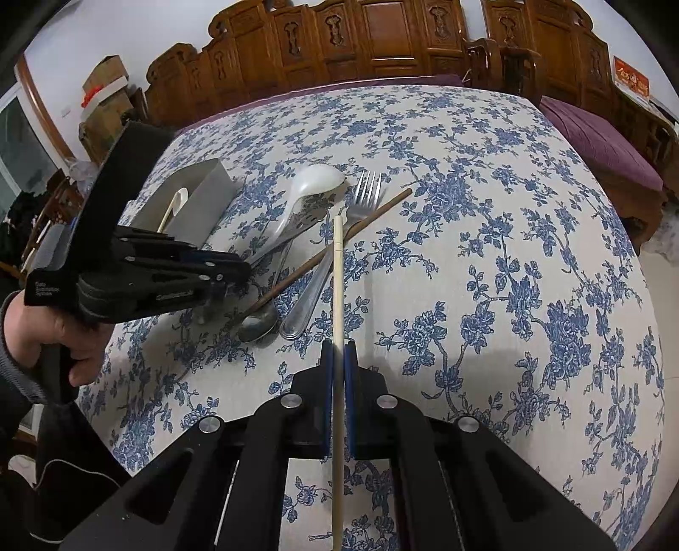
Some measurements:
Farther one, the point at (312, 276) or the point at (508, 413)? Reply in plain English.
The point at (312, 276) lies farther out.

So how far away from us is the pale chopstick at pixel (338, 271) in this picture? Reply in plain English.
14.5 centimetres, roughly.

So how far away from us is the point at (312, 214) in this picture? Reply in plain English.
I'd say 25.7 centimetres.

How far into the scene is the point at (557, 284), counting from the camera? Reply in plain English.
Roughly 15.7 centimetres.

